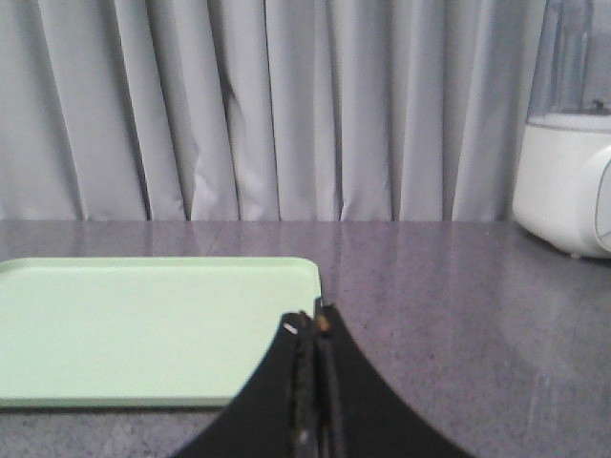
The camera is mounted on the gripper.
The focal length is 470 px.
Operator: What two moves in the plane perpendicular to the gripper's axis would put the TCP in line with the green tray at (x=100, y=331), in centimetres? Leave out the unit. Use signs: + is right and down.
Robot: (-18.3, 17.0)
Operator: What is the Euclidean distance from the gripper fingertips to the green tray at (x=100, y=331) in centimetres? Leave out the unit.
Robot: 35.8
